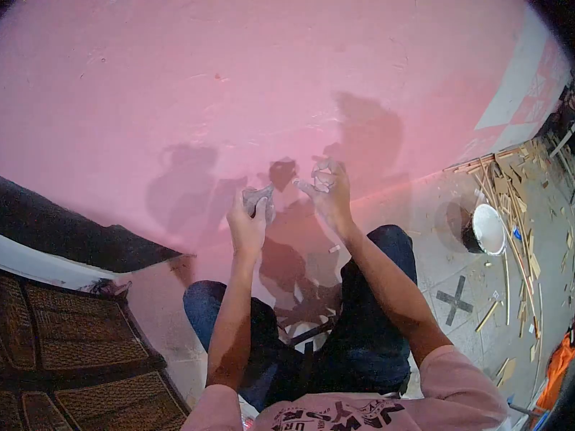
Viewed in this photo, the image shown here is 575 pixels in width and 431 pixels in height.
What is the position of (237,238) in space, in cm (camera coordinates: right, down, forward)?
(-9.9, 4.6, 42.6)

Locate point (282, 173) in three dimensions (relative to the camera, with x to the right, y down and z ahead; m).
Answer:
(-0.017, -0.147, 0.762)

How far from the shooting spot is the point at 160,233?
84.5 centimetres

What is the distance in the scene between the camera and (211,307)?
449 millimetres

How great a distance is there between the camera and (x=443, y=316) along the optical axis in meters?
0.87

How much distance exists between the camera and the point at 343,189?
42.0cm

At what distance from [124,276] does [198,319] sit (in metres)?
1.29

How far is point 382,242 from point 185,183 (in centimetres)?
59.7

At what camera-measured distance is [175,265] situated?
45.82 inches

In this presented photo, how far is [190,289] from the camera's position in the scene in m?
0.48

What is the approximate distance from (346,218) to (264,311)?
20.23 inches

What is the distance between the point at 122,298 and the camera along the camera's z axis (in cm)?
111.0

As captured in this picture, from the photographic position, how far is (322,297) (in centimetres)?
104.9

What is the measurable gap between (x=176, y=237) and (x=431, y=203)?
145.3 cm

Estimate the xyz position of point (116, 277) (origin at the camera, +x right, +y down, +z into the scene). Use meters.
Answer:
(-1.247, 0.452, 1.212)

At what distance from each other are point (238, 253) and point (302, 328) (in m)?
0.77

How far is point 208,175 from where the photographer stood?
661 mm
